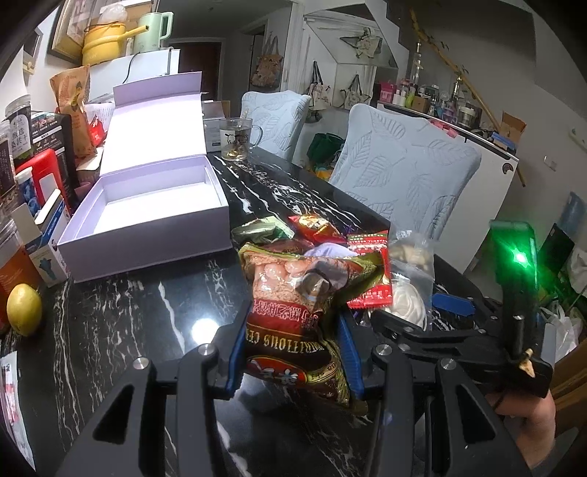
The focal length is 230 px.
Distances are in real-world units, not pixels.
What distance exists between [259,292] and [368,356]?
0.169 ft

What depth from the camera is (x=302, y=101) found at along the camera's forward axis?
647 mm

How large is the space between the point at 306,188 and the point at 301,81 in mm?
1920

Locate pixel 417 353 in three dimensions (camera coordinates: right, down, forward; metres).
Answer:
(0.078, 0.065, 0.113)

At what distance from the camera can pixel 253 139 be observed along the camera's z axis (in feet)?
2.830

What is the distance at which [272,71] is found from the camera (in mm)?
1742

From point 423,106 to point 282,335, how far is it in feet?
5.879

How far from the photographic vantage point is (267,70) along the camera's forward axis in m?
1.761

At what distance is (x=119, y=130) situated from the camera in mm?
319

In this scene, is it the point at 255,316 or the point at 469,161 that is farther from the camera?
the point at 469,161

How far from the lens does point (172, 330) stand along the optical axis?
0.556 feet

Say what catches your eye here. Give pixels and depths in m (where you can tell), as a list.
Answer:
- cereal packet (294,316): 0.086 m
- open white box (146,217)

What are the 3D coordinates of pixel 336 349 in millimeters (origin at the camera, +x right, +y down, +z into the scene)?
(20, 46, 94)

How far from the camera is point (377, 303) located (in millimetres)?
190

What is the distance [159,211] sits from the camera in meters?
0.308

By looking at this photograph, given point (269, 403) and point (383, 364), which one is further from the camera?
point (269, 403)

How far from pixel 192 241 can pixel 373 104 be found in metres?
2.839

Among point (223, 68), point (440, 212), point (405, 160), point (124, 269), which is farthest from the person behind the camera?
point (223, 68)
